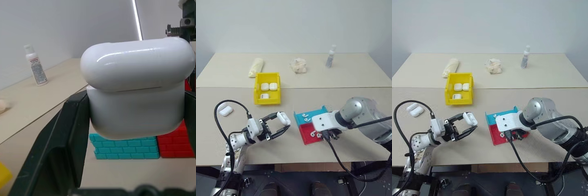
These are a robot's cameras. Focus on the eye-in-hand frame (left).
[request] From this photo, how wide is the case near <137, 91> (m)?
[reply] 0.047
